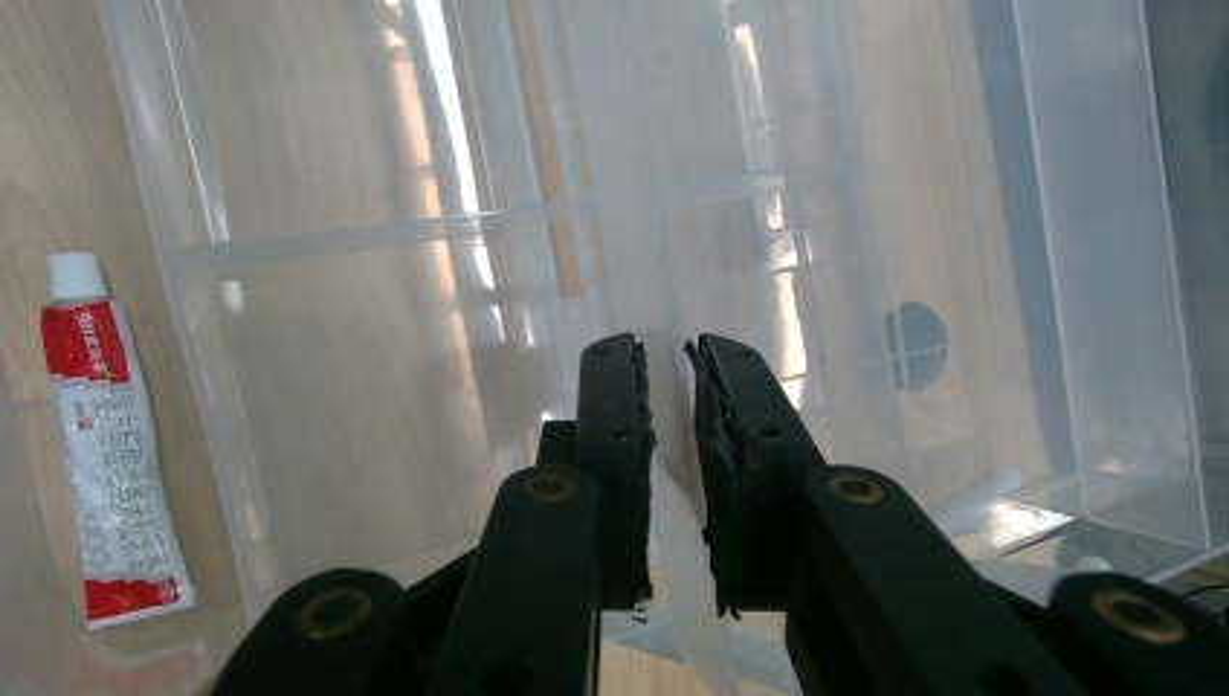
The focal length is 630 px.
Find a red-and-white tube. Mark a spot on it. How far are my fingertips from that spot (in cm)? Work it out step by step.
Where the fingertips would meet: at (663, 384), depth ~ 11.2 cm
Red-and-white tube: at (134, 572), depth ~ 22.2 cm
Ahead = object depth - fingertip depth = 22.2 - 11.2 = 11.0 cm
Right of the fingertips ~ -17.9 cm
Down from the fingertips ~ 7.4 cm
Total distance = sqrt(ahead**2 + right**2 + down**2) = sqrt(11.0**2 + (-17.9)**2 + 7.4**2) = 22.3 cm
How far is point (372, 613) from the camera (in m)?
0.06
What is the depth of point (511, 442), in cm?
27.8
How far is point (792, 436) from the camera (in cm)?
7.7
